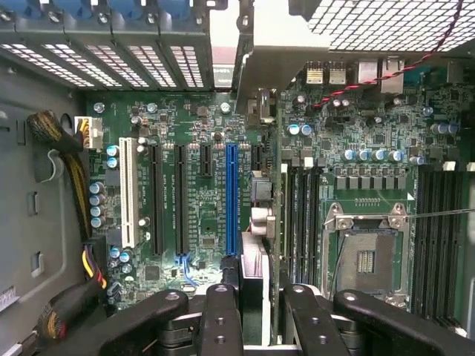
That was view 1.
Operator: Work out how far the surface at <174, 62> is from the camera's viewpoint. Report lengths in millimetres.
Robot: 164 millimetres
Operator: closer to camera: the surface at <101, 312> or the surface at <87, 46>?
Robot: the surface at <87, 46>
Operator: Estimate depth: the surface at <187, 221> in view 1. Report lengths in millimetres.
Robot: 239 millimetres
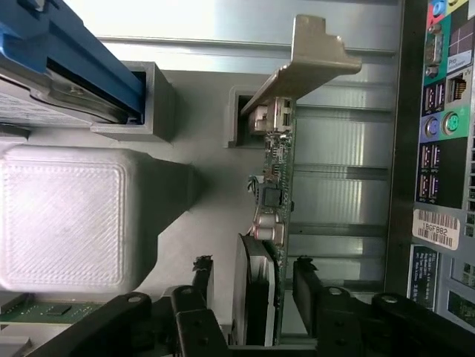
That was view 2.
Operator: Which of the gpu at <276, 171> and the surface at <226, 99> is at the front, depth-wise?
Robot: the gpu at <276, 171>
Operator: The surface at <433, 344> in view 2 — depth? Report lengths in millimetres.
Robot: 78 millimetres
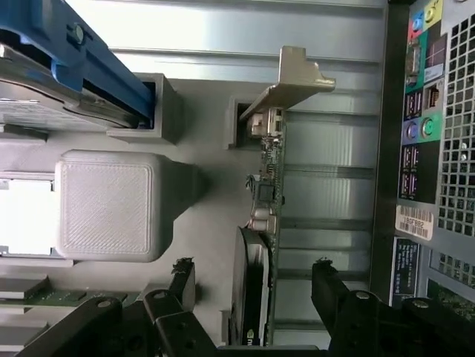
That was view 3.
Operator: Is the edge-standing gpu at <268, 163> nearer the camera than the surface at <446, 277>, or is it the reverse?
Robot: the edge-standing gpu at <268, 163>
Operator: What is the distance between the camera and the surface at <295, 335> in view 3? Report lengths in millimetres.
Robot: 225 millimetres
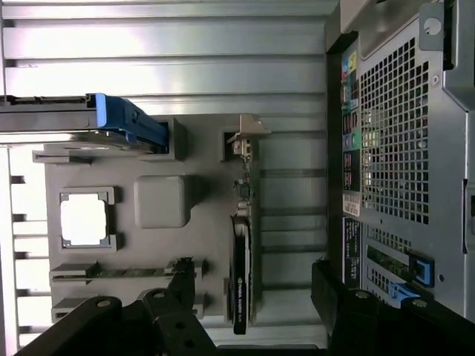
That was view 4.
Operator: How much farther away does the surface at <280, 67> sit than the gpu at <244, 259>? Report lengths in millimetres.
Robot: 73 millimetres
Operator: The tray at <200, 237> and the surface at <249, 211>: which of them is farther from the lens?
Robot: the tray at <200, 237>
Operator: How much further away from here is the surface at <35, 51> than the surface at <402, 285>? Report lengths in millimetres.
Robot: 116 millimetres
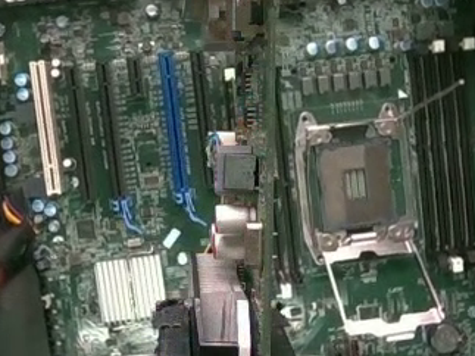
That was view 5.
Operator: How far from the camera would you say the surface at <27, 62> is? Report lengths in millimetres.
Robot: 363 millimetres
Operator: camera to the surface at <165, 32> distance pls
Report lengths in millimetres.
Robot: 373 millimetres
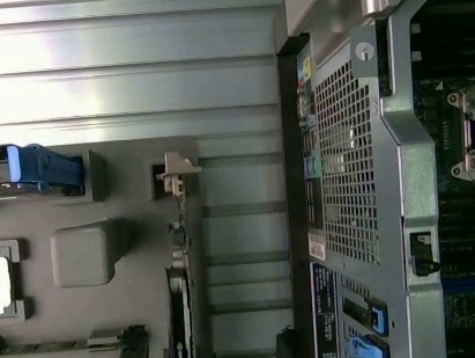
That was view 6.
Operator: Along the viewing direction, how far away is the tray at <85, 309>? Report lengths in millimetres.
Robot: 347 millimetres
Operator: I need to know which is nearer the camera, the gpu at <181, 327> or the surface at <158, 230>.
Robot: the gpu at <181, 327>
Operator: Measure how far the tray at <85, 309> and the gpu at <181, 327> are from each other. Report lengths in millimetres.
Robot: 107 millimetres
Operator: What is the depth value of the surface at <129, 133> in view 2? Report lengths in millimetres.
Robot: 154 millimetres
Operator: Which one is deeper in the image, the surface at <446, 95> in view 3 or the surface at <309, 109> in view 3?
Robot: the surface at <309, 109> in view 3
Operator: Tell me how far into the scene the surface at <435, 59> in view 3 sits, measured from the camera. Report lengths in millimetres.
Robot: 171 millimetres
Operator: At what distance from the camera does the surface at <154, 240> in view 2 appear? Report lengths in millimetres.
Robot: 67 millimetres
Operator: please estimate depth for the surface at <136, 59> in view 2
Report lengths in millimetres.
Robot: 196 millimetres
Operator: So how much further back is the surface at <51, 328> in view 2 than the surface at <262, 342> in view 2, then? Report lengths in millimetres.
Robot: 72 millimetres
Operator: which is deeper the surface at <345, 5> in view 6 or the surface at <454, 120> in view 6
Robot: the surface at <454, 120> in view 6
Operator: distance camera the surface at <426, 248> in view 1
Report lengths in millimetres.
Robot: 251 millimetres
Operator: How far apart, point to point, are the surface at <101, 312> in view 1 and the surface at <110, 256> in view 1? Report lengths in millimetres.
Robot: 42 millimetres
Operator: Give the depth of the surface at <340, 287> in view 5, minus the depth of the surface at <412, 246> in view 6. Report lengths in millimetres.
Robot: 192 millimetres
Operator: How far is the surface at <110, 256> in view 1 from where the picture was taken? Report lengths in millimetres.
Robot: 236 millimetres
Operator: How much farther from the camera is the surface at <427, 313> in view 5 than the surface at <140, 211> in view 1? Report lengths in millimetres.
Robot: 126 millimetres
